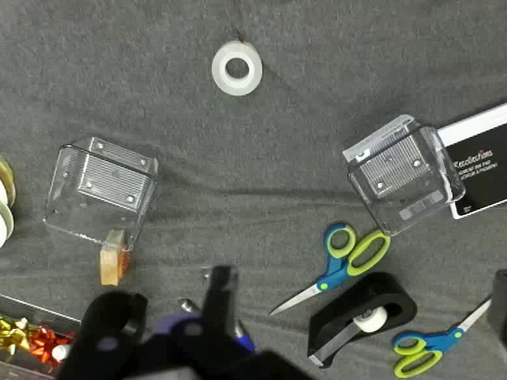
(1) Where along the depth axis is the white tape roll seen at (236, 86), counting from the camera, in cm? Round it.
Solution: 52 cm
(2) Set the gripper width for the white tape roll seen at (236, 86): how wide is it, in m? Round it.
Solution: 0.05 m
